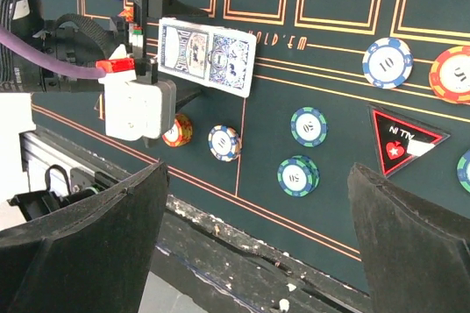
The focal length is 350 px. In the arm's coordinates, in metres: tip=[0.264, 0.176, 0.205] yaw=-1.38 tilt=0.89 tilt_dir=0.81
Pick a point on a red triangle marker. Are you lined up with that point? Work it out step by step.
Red triangle marker: at (404, 138)
Spot straight below the gripper: (381, 116)
Gap right in the image ≈ 0.020 m
Gap up in the image ≈ -0.016 m
Image right, in the arm's axes = (cos(yaw), sin(yaw)) = (cos(-1.38), sin(-1.38)) = (0.190, -0.982)
Image up, in the arm's axes = (-sin(yaw), cos(yaw)) = (0.982, 0.190)
Move = gap right * image right + gap up * image up = 0.020 * (0.190, -0.982) + (-0.016) * (0.982, 0.190) = (-0.012, -0.023) m
Goal = tip + move = (0.264, 0.176) + (-0.012, -0.023) = (0.252, 0.153) m
Length of the move = sqrt((-0.012)^2 + (-0.023)^2) = 0.026 m
Lined up (within 0.02 m)? 0.026 >= 0.02, so no
